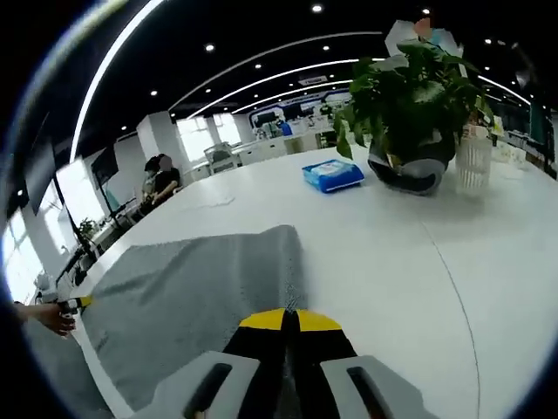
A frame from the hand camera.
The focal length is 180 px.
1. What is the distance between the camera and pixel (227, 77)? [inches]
125.1 inches
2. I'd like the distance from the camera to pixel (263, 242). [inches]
11.0 inches
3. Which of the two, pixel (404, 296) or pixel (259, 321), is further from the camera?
pixel (404, 296)
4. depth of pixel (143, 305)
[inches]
8.2 inches
